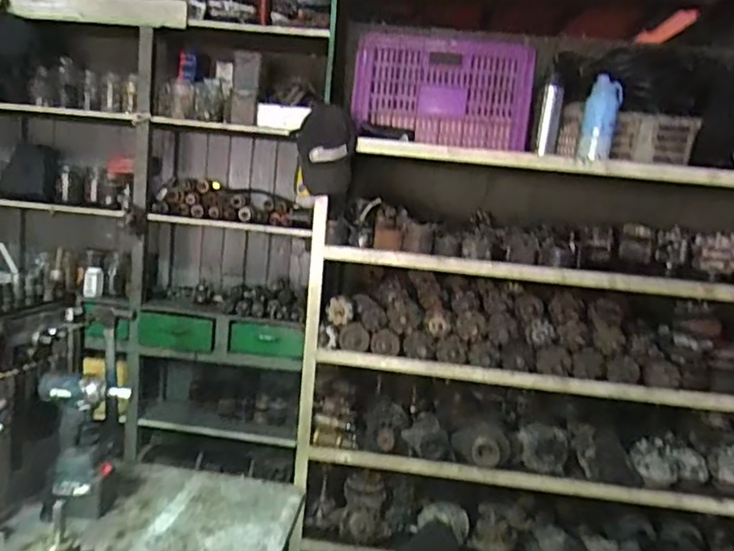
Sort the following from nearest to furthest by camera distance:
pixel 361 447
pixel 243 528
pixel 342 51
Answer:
1. pixel 243 528
2. pixel 361 447
3. pixel 342 51

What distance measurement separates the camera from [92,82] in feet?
7.230

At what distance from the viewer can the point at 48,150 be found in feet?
7.445

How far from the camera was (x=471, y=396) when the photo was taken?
6.985 feet

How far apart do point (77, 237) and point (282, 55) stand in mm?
1078

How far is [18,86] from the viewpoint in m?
2.163

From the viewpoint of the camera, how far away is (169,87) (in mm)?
2099

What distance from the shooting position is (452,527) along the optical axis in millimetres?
1911

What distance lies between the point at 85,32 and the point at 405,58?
1262mm

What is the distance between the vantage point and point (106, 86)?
2.199 m

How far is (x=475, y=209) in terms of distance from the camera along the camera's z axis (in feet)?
6.773

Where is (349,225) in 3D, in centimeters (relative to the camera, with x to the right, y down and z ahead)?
(-5.5, -15.5, 176.8)

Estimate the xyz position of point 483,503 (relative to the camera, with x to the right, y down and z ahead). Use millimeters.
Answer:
(437, 858, 2149)

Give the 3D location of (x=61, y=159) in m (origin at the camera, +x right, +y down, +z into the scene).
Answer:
(-1.206, -0.458, 2.261)

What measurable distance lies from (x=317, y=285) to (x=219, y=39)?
102.0cm

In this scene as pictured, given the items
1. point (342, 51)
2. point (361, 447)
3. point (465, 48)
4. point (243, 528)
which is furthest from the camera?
point (342, 51)

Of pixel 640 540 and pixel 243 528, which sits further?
pixel 640 540

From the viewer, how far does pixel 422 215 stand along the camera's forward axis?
2.068m

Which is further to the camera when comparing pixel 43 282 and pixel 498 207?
pixel 498 207

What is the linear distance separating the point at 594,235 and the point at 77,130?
1.985m

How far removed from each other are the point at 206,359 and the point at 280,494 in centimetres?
83.2

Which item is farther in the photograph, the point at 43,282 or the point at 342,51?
the point at 342,51

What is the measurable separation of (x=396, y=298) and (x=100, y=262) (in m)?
1.241
